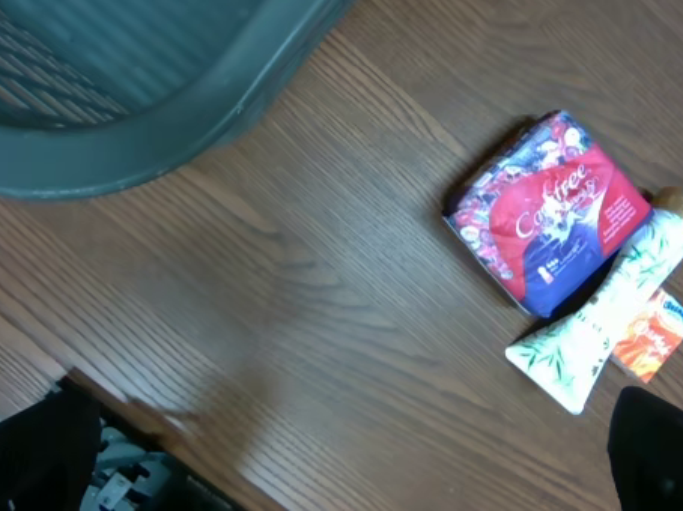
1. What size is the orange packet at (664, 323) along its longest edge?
Around 7.5 cm long.
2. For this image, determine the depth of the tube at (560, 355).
40.3 cm.
